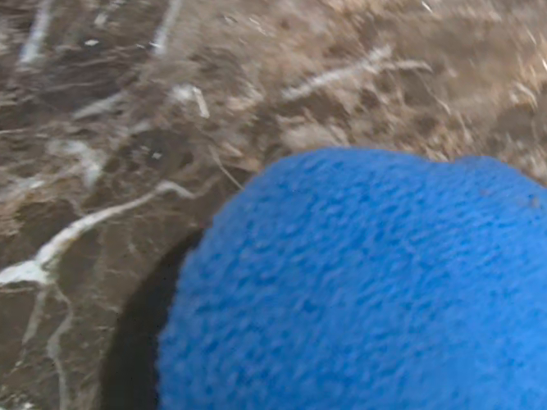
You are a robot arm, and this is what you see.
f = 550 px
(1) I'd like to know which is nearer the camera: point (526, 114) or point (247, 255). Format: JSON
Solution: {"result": "point (247, 255)"}
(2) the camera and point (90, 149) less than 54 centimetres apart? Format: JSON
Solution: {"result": true}
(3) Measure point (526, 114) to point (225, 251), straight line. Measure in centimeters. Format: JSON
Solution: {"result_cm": 17.1}
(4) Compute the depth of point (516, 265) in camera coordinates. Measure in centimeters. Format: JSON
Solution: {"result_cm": 6.2}
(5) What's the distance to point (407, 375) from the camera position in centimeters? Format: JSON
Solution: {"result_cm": 5.8}
